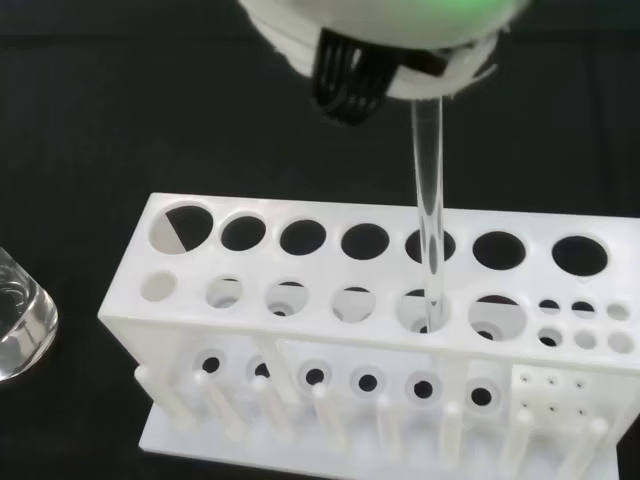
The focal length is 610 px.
<question>whats closer to the camera the spot at 22,68 or the spot at 103,261</question>
<answer>the spot at 103,261</answer>
<question>whats closer to the camera the spot at 217,354 or the spot at 564,331</question>
<answer>the spot at 564,331</answer>
<question>whats closer to the camera the spot at 57,84 or the spot at 25,335</question>
<answer>the spot at 25,335</answer>
<question>Measure the straight-line distance from the spot at 103,261 to the spot at 564,331.</question>
<answer>28.6 cm</answer>
